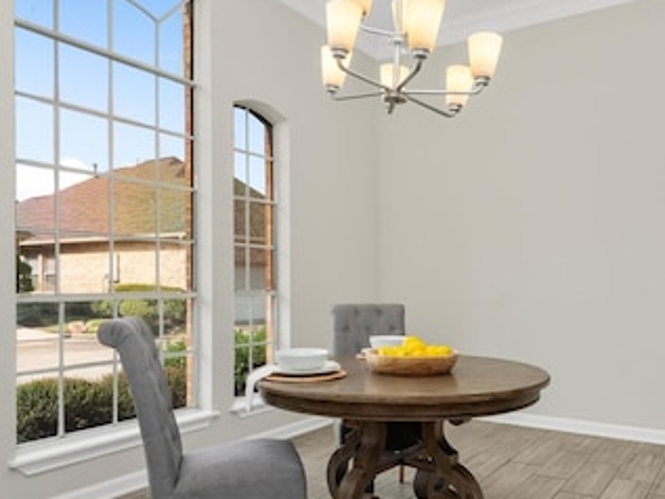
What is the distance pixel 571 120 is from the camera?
169 inches

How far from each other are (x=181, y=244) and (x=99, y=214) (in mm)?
517

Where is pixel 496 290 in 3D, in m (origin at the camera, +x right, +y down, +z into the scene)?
(1.27, 0.32, 4.56)

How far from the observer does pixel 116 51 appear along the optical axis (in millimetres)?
3446

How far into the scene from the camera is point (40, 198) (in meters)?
3.10

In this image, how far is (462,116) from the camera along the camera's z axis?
4.79 metres

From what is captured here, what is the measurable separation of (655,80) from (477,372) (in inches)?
110

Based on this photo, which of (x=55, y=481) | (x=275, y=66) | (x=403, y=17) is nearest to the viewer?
(x=403, y=17)

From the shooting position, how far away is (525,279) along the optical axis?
4431 millimetres

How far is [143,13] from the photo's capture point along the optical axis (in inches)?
142

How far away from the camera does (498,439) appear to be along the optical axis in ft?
13.2

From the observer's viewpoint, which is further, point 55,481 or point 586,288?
point 586,288

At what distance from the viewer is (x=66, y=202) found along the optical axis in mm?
3193

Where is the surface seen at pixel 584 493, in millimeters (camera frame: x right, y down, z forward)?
(1308, 1266, 2955)

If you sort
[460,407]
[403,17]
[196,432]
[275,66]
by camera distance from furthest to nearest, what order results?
[275,66]
[196,432]
[403,17]
[460,407]

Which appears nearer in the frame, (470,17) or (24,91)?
(24,91)

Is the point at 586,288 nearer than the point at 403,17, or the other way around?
the point at 403,17

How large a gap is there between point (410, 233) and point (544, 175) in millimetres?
1186

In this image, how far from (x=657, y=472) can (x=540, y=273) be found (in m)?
1.60

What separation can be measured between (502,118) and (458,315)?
5.11 ft

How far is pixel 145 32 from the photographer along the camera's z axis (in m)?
3.60

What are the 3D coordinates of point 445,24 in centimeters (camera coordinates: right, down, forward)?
(92, -177, 487)

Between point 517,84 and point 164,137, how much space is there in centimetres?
258
